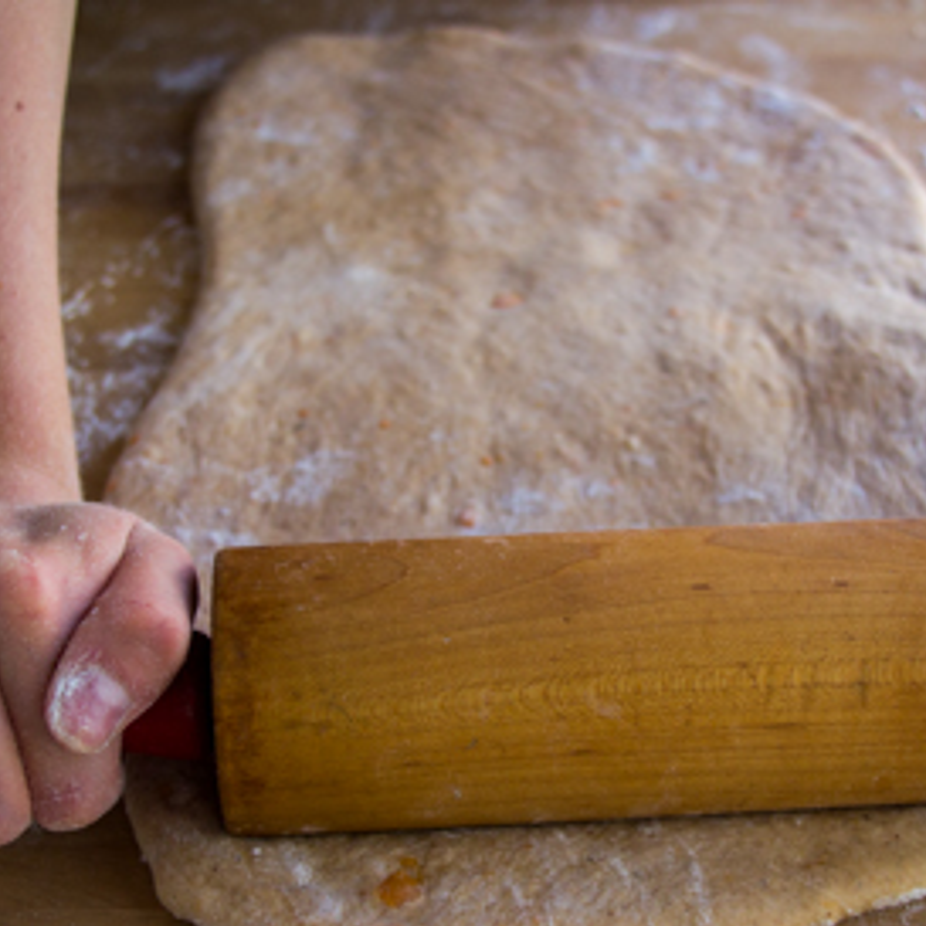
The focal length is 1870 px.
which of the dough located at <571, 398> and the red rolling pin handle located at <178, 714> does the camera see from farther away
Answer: dough
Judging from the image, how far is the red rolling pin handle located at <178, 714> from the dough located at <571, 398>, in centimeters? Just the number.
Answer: 21.3
